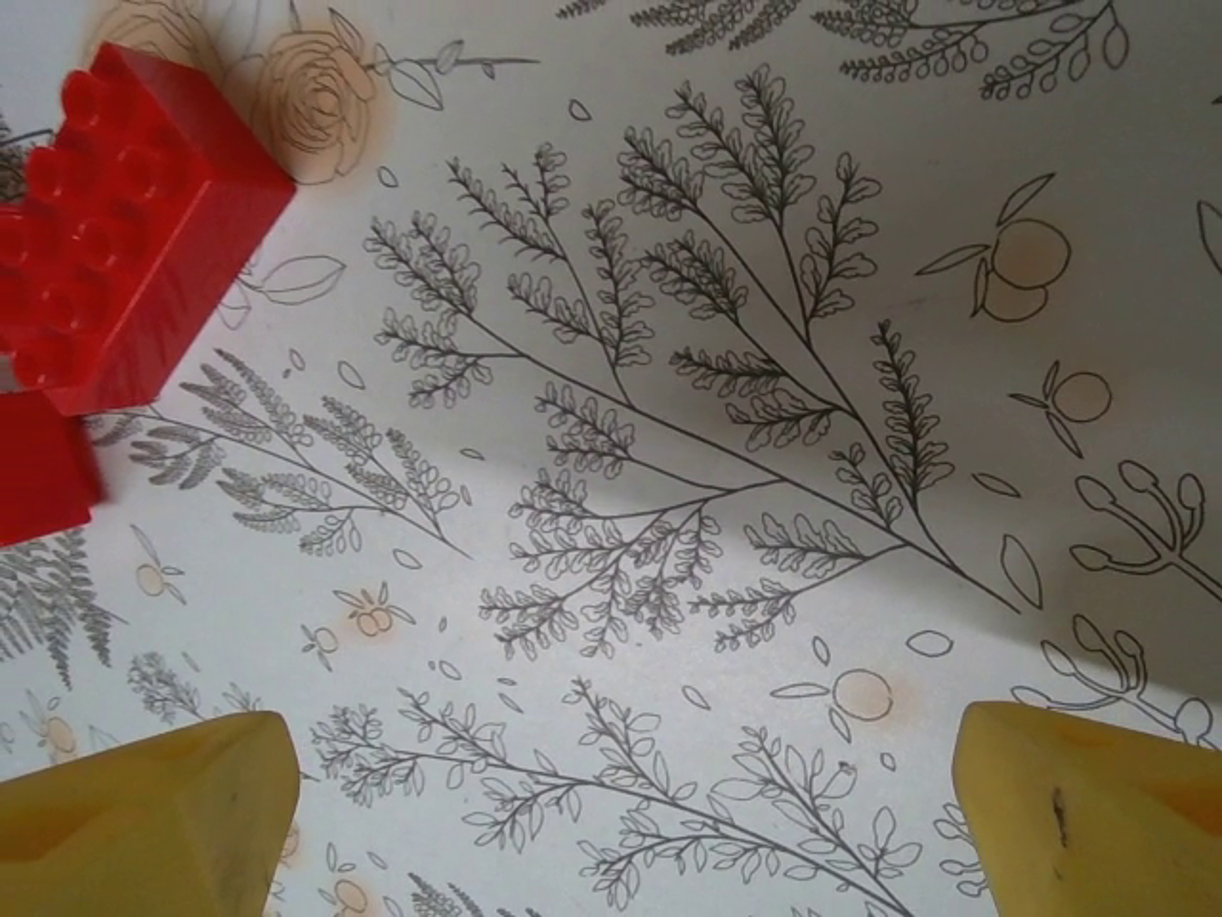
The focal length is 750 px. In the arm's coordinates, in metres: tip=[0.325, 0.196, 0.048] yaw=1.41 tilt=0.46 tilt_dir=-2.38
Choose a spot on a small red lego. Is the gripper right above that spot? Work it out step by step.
Small red lego: at (155, 195)
Going straight down, the gripper lands at: (701, 633)
Gap right in the picture ≈ -0.086 m
Gap up in the picture ≈ 0.075 m
Picture right, in the arm's axes = (cos(yaw), sin(yaw)) = (cos(1.41), sin(1.41)) = (0.160, 0.987)
Picture up, in the arm's axes = (-sin(yaw), cos(yaw)) = (-0.987, 0.160)
Move = gap right × picture right + gap up × picture up = -0.086 × (0.160, 0.987) + 0.075 × (-0.987, 0.160) = (-0.088, -0.073) m
New position = tip + move = (0.325, 0.196) + (-0.088, -0.073) = (0.237, 0.123) m
Length of the move = √((-0.088)² + (-0.073)²) = 0.114 m
Lined up (within 0.02 m)? 0.114 ≥ 0.02, so no
